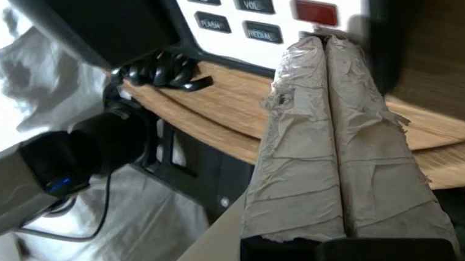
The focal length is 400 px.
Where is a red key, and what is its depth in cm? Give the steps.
Position in the image: (315, 12)
Opposite edges: (293, 9), (337, 17)
Size in the image = sqrt((337 - 293)^2 + (17 - 9)^2) = 45 px
Real size ≈ 1.4 cm
Distance from the camera = focal length * real size / size in the image = 400 * 1.4 / 45 = 12.4 cm
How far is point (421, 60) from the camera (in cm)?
14.5
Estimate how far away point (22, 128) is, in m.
0.643
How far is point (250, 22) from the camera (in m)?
0.139
